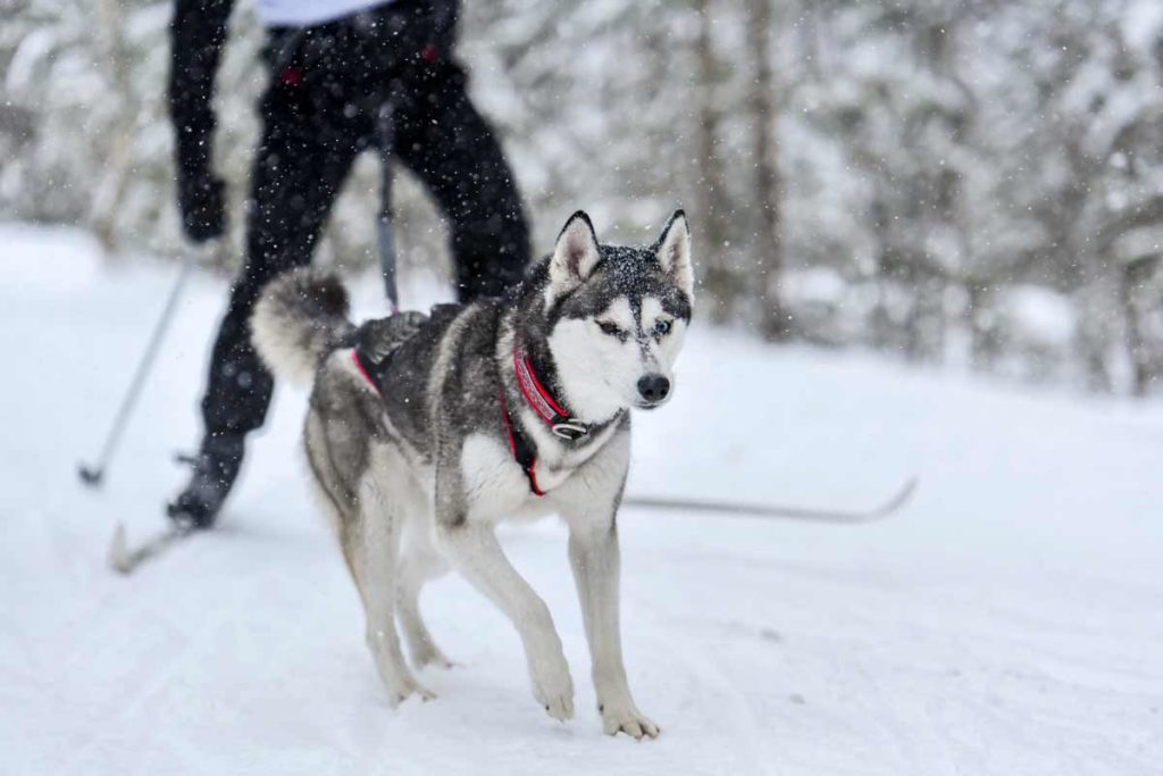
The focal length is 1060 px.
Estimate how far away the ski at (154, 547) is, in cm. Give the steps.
Endpoints: (114, 571), (188, 525)
Real size ≈ 33.8 cm
Apparent size = √((188 − 114)² + (571 − 525)²) = 87 px
Distance = focal length × real size ÷ apparent size = 1060 × 33.8 ÷ 87 = 411.8 cm
